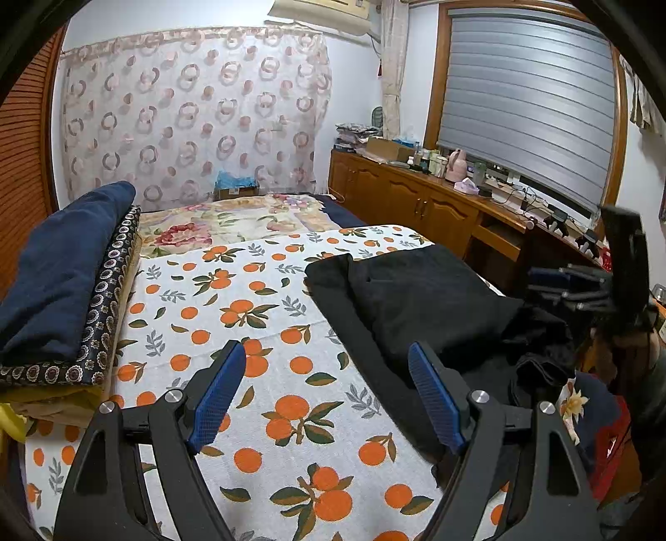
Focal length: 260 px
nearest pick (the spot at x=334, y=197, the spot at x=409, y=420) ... the spot at x=409, y=420
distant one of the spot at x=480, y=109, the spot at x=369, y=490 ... the spot at x=480, y=109
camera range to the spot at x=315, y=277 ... 32.1 cm
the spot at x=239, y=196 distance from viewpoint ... 167.4 cm
